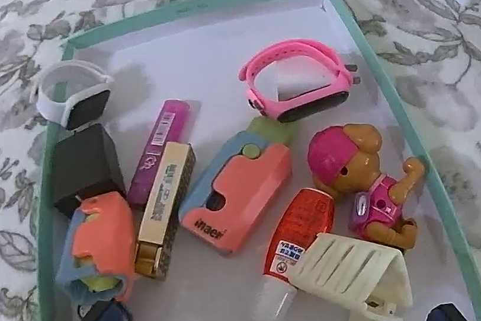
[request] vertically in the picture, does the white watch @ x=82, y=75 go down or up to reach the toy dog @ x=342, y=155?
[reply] down
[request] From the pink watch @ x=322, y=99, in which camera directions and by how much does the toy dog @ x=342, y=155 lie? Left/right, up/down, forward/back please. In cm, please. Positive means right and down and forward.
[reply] +0.7, +3.5, -1.8
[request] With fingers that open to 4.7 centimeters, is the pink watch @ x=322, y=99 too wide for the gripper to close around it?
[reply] yes
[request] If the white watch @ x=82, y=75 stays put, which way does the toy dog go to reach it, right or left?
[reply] left
